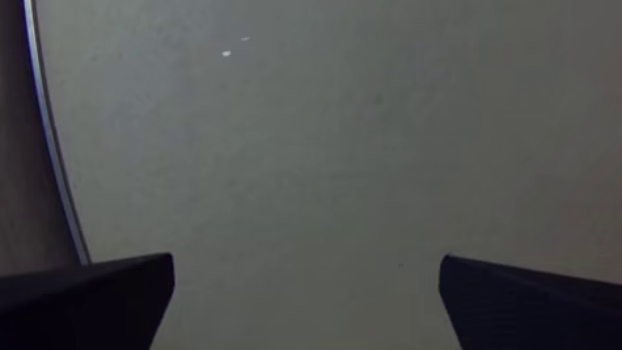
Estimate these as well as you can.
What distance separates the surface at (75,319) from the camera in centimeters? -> 6.2cm
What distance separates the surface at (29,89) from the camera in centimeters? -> 54.3cm
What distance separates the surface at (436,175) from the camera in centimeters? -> 55.1cm
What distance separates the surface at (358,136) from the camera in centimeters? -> 55.1cm
